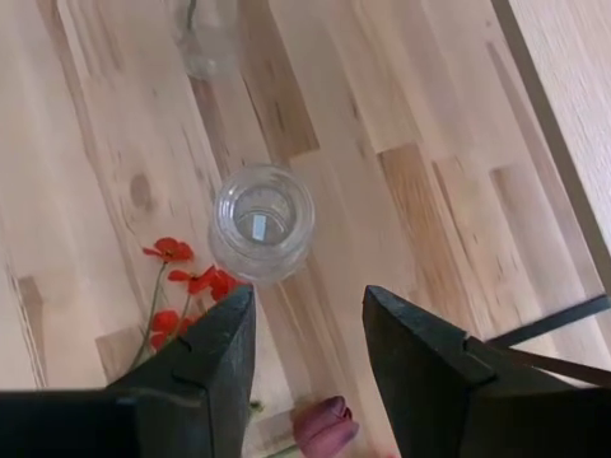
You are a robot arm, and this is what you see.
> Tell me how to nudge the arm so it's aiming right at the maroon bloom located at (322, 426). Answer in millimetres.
right by 22 / down by 181
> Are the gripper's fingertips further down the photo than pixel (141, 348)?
no
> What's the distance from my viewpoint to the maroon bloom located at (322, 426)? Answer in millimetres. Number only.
295
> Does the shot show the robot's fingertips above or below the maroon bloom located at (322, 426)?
above
